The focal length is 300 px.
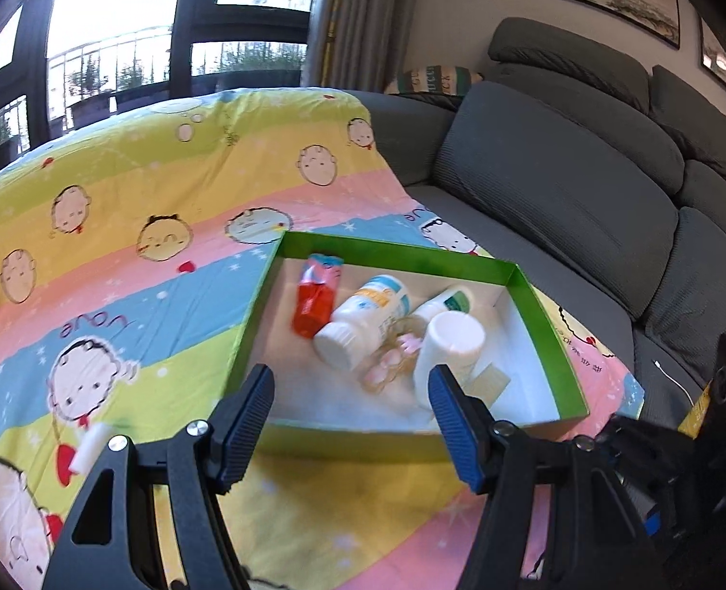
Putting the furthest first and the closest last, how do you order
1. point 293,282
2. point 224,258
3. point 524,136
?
1. point 524,136
2. point 224,258
3. point 293,282

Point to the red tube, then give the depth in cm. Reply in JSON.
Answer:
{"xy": [314, 303], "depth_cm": 26.0}

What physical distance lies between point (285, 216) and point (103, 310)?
306mm

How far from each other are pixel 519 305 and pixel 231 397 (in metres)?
0.313

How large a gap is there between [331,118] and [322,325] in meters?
0.458

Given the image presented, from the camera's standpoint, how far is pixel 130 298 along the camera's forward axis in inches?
10.98

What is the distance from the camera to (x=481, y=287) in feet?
1.118

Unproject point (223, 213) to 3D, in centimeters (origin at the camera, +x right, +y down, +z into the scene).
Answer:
(-22.8, -13.5, 43.5)

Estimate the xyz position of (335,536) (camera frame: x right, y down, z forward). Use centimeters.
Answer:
(-1.8, 16.9, 15.5)

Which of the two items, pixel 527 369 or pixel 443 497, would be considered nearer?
pixel 443 497

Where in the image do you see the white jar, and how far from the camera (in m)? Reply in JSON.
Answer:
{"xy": [451, 356], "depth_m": 0.189}

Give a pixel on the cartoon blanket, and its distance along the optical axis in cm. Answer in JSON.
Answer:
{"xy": [129, 250], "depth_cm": 34.0}

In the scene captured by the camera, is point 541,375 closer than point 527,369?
Yes

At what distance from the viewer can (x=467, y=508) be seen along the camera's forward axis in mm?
176

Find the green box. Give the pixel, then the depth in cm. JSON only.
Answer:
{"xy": [398, 250], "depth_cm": 30.7}

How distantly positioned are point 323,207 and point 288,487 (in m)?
0.421

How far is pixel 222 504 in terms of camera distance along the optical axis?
157 mm

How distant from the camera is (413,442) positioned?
164 mm

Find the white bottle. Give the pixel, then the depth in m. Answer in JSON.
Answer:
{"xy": [364, 322], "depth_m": 0.249}

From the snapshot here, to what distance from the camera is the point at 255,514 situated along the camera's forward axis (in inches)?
6.20

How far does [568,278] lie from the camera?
0.524 meters

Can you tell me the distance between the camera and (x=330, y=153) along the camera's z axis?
51.6 centimetres
